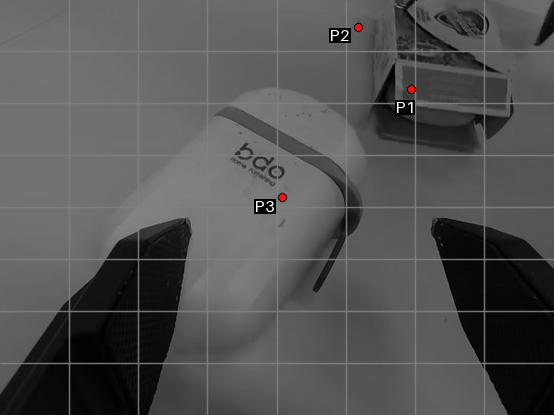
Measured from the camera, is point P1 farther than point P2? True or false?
false

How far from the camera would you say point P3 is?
Relative to the camera, point P3 sits at a depth of 117 millimeters.

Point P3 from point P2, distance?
The distance of point P3 from point P2 is about 204 millimeters.

